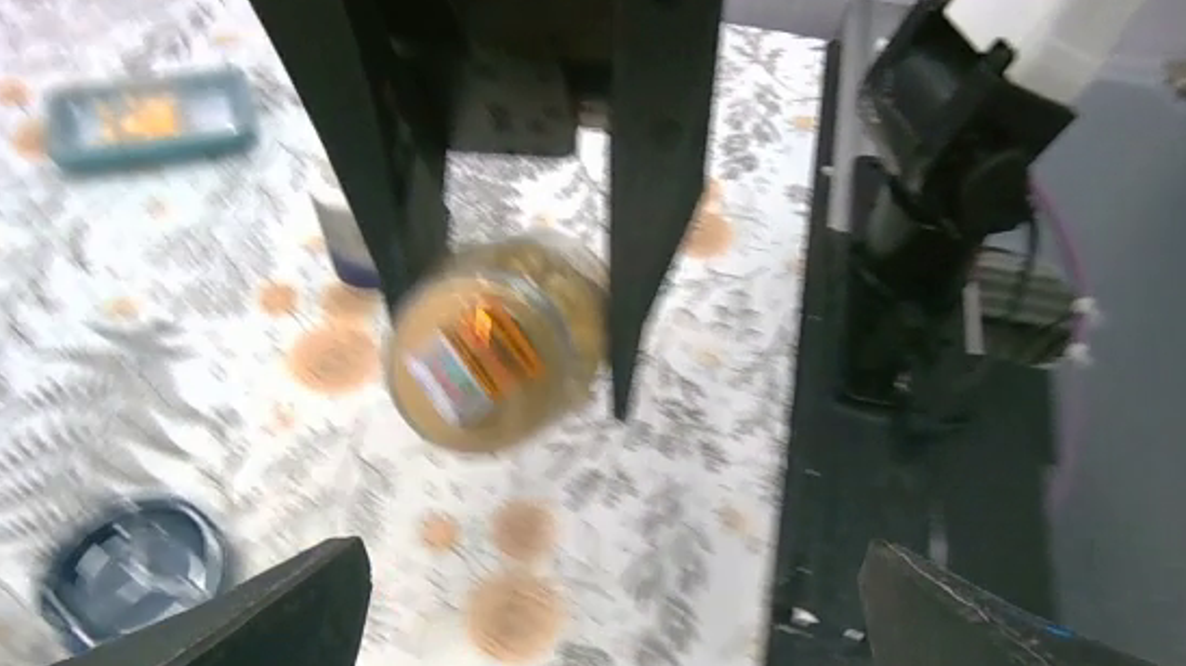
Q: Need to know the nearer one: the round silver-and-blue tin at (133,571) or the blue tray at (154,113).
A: Weighing the round silver-and-blue tin at (133,571) against the blue tray at (154,113) for camera distance, the nearer is the round silver-and-blue tin.
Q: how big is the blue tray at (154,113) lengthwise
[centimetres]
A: The real-world length of the blue tray at (154,113) comes to approximately 11.8 centimetres.
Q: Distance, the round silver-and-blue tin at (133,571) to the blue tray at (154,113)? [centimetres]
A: The round silver-and-blue tin at (133,571) and the blue tray at (154,113) are 31.0 centimetres apart.
